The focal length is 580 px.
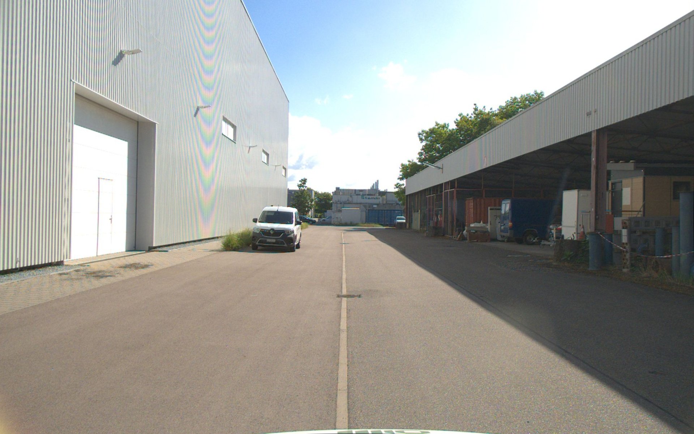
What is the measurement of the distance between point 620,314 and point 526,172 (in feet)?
134

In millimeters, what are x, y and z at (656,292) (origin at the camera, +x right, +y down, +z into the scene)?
(5939, 1466, 11424)

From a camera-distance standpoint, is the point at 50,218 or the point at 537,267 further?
the point at 537,267

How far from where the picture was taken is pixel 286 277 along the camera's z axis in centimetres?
1465

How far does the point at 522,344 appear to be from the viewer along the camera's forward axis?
277 inches

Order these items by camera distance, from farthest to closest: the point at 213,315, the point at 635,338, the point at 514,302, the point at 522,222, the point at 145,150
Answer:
1. the point at 522,222
2. the point at 145,150
3. the point at 514,302
4. the point at 213,315
5. the point at 635,338

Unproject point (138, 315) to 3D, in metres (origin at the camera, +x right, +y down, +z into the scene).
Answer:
(-3.15, 1.42, 8.59)

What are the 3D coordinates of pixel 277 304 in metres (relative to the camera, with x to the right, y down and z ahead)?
(-1.34, 1.54, 10.36)

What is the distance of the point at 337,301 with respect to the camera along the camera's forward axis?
440 inches

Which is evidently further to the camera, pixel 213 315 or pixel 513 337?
pixel 213 315

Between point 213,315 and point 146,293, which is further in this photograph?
point 146,293

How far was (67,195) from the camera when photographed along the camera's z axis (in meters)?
14.2

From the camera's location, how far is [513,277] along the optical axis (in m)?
14.3

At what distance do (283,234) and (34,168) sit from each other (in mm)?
11823

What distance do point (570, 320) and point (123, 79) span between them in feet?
48.5

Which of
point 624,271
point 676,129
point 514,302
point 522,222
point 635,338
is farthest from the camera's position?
point 522,222

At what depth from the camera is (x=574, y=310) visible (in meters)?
9.33

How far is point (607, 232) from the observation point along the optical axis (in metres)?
17.1

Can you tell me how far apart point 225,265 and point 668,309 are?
38.4ft

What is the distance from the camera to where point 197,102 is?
87.3 ft

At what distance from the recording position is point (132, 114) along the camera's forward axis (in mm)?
20226

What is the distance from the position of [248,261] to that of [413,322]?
1105 cm

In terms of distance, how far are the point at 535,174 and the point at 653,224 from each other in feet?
111
